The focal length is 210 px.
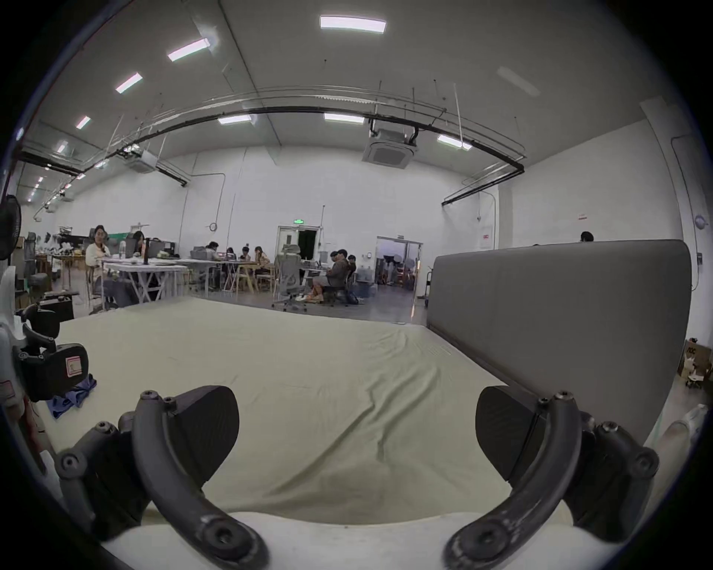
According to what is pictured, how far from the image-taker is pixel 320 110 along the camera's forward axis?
2.937m

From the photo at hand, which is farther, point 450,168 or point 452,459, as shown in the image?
point 450,168

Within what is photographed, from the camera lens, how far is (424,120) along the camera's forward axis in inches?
169.23

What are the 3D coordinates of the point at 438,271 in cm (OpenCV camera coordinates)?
(55.2, -9.3, 135.1)

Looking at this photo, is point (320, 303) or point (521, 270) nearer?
point (521, 270)

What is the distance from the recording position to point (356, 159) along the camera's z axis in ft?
22.565

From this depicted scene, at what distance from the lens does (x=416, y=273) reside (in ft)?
24.565

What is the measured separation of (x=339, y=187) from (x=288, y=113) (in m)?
3.141

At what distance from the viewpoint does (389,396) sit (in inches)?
21.35

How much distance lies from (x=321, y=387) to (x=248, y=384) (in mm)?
208

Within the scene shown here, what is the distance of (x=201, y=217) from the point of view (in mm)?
6366

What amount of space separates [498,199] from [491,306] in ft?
26.017

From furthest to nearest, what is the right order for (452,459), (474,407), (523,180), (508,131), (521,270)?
(523,180) > (508,131) > (521,270) > (474,407) > (452,459)

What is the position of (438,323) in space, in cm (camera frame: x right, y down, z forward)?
(52.0, 24.5, 126.1)

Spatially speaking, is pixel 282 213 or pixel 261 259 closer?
pixel 261 259

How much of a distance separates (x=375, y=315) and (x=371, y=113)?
386.4cm

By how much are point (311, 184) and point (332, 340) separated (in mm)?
7121

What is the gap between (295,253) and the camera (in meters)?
3.434

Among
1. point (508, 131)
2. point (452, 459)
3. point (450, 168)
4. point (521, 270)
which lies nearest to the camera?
point (452, 459)

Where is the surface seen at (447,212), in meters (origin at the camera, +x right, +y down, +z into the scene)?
(3.527, -2.829, 7.367)

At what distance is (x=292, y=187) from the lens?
22.110 ft

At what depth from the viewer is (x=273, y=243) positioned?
682.7 centimetres

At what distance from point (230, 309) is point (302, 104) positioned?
228.99 inches
